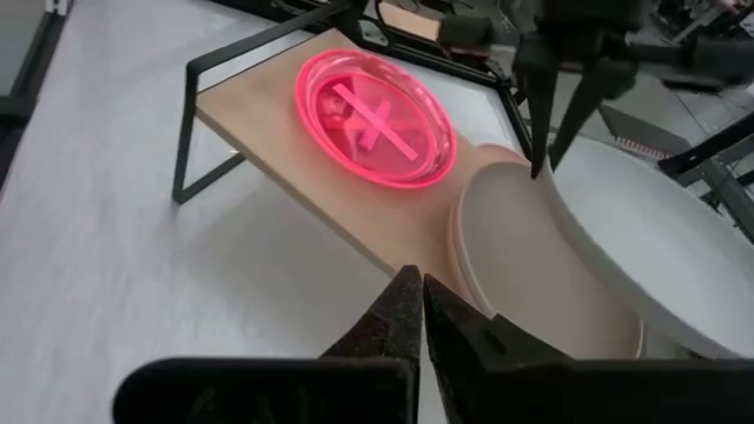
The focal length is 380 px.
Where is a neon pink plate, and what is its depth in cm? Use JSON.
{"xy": [375, 119], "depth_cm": 35.1}
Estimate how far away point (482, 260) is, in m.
0.30
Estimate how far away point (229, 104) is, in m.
0.29
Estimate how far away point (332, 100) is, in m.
0.34
